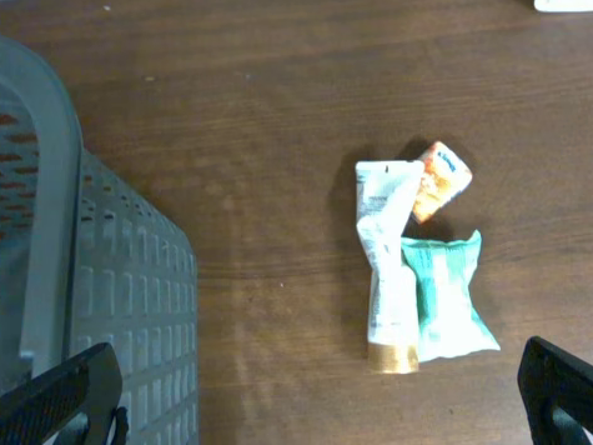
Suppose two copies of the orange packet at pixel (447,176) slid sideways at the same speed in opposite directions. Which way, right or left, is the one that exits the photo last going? left
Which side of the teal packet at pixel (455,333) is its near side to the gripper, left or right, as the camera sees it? left
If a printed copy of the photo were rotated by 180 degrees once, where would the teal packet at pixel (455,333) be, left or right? left
